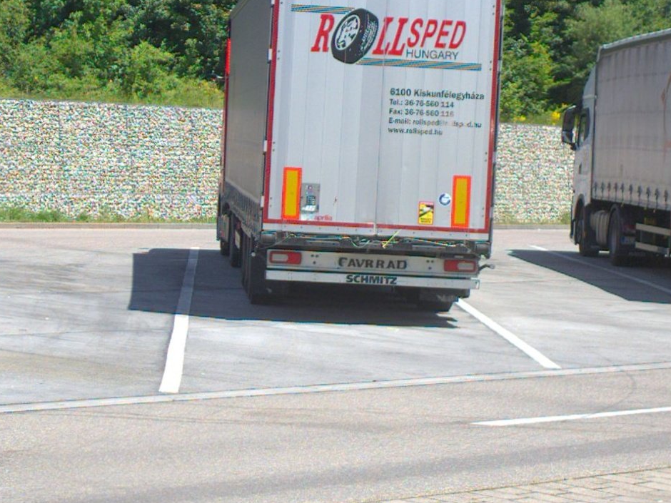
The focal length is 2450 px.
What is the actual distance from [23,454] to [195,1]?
152 ft

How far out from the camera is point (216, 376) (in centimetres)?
2037

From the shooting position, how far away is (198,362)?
850 inches

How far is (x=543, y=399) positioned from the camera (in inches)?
742

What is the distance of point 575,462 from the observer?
1415 centimetres

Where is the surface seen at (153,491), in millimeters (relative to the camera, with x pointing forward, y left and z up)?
(12273, 913, -1200)

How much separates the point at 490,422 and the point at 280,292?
1263 centimetres

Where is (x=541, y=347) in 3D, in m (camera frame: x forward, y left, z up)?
(24.64, -2.06, -0.96)

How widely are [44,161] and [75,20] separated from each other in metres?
6.33

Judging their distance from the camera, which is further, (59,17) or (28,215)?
(59,17)

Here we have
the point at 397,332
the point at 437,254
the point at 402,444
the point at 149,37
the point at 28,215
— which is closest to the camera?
the point at 402,444

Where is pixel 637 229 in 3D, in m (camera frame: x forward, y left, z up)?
(43.89, -5.38, 0.39)

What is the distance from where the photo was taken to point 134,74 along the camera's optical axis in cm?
5805

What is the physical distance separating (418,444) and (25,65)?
4134cm

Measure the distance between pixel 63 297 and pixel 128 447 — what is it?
46.2ft

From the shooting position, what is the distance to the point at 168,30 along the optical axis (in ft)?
195

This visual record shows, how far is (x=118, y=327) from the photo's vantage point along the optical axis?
2487cm

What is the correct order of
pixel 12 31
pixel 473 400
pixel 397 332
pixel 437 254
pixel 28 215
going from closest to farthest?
pixel 473 400 → pixel 397 332 → pixel 437 254 → pixel 28 215 → pixel 12 31

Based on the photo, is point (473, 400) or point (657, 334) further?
point (657, 334)

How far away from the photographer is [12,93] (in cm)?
5335

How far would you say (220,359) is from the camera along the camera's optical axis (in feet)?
72.3

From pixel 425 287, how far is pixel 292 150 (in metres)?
3.76
